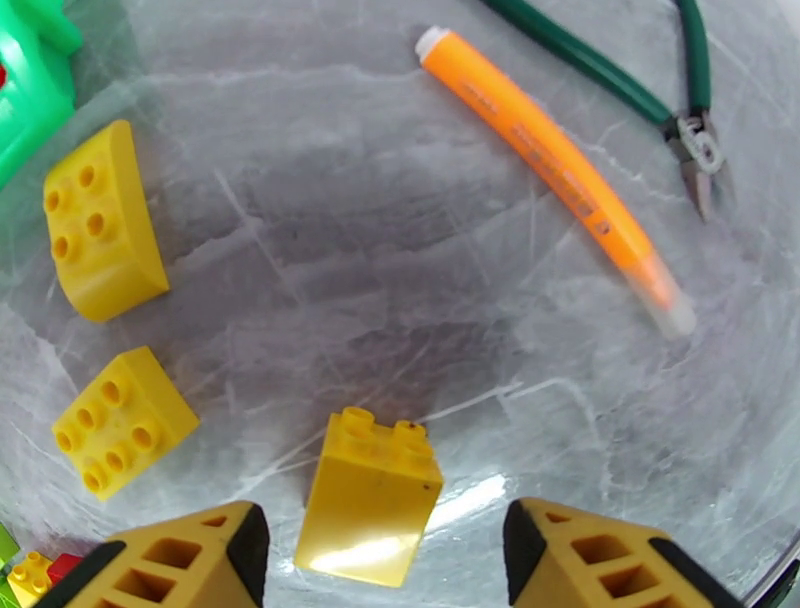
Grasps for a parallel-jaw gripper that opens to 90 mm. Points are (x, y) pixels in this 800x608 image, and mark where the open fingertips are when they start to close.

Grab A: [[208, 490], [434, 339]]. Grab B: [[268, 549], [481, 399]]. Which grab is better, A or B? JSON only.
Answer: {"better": "B", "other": "slips"}

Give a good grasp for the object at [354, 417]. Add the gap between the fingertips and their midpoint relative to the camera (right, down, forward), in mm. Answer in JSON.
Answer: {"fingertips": [[279, 458], [448, 499]], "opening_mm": 55, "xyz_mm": [-7, 52, 122]}

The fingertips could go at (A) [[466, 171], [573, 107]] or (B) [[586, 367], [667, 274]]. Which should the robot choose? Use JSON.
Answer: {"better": "A", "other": "slips"}

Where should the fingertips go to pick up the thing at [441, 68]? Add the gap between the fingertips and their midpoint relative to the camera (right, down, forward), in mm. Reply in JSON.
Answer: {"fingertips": [[547, 232], [605, 161]], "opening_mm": 37, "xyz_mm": [62, -38, 123]}

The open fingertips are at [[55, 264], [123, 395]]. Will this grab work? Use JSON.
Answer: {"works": false, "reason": "finger_hits_object"}

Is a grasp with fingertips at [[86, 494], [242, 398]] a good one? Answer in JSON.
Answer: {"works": true}

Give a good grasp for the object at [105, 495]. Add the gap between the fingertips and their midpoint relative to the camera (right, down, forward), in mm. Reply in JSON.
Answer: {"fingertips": [[85, 357], [175, 486]], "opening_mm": 54, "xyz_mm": [-89, 37, 118]}

